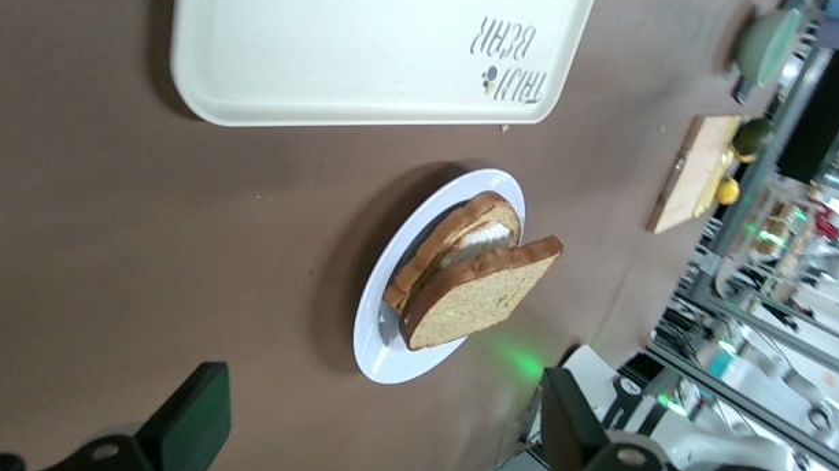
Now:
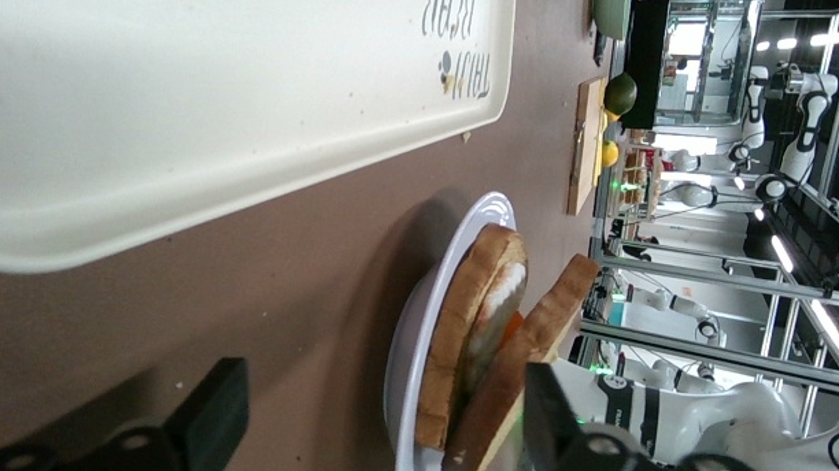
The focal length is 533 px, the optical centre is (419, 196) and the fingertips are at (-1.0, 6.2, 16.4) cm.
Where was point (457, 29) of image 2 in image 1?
[509, 52]
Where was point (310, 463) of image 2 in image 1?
[317, 280]
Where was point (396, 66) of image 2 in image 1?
[439, 70]
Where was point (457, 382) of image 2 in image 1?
[423, 277]
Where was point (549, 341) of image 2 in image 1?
[484, 272]
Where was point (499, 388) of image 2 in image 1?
[439, 284]
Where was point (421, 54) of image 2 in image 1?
[465, 65]
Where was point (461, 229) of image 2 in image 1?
[454, 182]
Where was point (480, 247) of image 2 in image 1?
[474, 202]
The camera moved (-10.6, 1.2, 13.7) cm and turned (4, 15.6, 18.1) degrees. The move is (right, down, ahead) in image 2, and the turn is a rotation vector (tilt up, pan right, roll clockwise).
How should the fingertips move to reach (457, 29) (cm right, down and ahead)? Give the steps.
In image 1: (509, 52)
Lens distortion: small
Without the rotation = (509, 52) rotated by (-4, -15.6, -18.1) degrees = (322, 93)
Shift in x = 322 - 457 = -135 px
Pixels from centre = 322 - 419 = -97 px
Depth = (focal length × move right - pixels from centre × move ahead) / shift = (533 × (-10.6) - (-97) × 13.7) / (-135) = (-5649.8 - (-1328.9)) / (-135) = -4320.9 / (-135) = 32.0 cm
Right of the camera = (x - centre x) × depth / focal length = (457 - 419) × 32.0 / 533 = 2.3 cm
Down from the camera = (y - centre y) × depth / focal length = (29 - 196) × 32.0 / 533 = -10.0 cm
Offset = (right, down, depth) - fingertips = (2.3, -10.0, 32.0) - (-1.0, 6.2, 16.4) = (3.3, -16.2, 15.6) cm
Would the fingertips close on that exact spot? no
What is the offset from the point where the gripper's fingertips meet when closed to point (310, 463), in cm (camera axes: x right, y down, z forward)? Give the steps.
In image 1: (317, 280)
Lens distortion: small
Without the rotation = (317, 280) rotated by (-4, -15.6, -18.1) degrees = (196, 383)
Shift in x = 196 - 310 = -114 px
Pixels from centre = 196 - 419 = -223 px
Depth = (focal length × move right - pixels from centre × move ahead) / shift = (533 × (-10.6) - (-223) × 13.7) / (-114) = (-5649.8 - (-3055.1)) / (-114) = -2594.7 / (-114) = 22.8 cm
Right of the camera = (x - centre x) × depth / focal length = (310 - 419) × 22.8 / 533 = -4.7 cm
Down from the camera = (y - centre y) × depth / focal length = (463 - 196) × 22.8 / 533 = 11.4 cm
Offset = (right, down, depth) - fingertips = (-4.7, 11.4, 22.8) - (-1.0, 6.2, 16.4) = (-3.7, 5.2, 6.4) cm
Would the fingertips close on that exact spot? no
